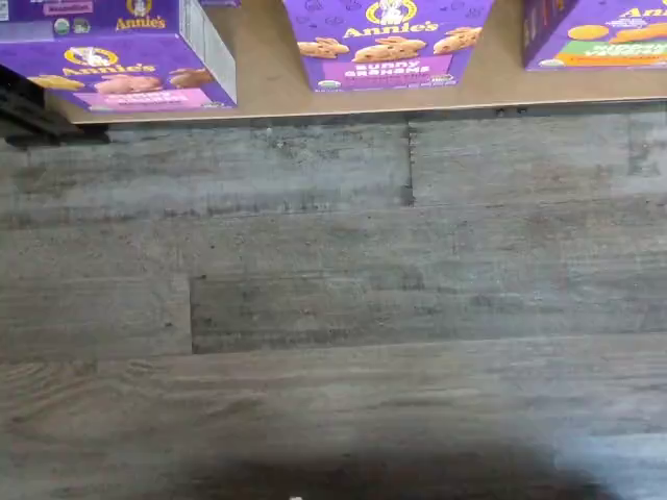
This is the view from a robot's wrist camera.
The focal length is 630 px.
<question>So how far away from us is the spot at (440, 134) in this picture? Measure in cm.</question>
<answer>66.0 cm.</answer>
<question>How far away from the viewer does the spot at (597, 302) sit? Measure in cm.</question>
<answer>64.3 cm.</answer>
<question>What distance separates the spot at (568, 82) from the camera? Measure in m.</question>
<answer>0.586 m.</answer>
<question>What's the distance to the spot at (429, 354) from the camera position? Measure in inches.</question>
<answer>25.5 in.</answer>
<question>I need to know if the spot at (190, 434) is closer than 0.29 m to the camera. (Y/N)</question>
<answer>N.</answer>
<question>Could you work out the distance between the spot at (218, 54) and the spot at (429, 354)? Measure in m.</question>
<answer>0.352 m.</answer>
